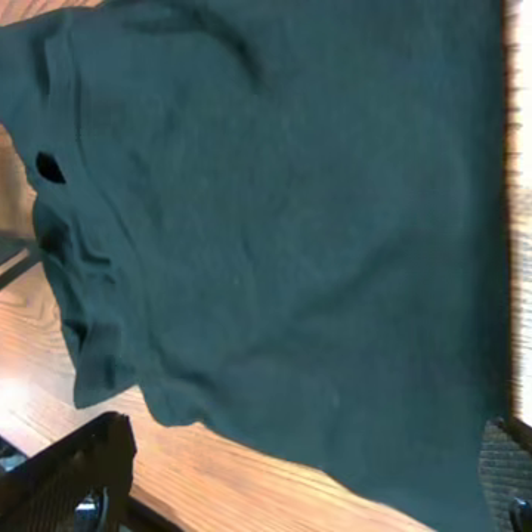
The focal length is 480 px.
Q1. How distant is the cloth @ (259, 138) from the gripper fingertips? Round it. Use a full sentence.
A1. Right now, the cloth @ (259, 138) is 17 cm from the gripper tips.

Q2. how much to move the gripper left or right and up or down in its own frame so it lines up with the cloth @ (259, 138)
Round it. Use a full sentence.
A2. The alignment correction needed for the cloth @ (259, 138) in the end effector's frame is 2 cm left and 3 cm up.

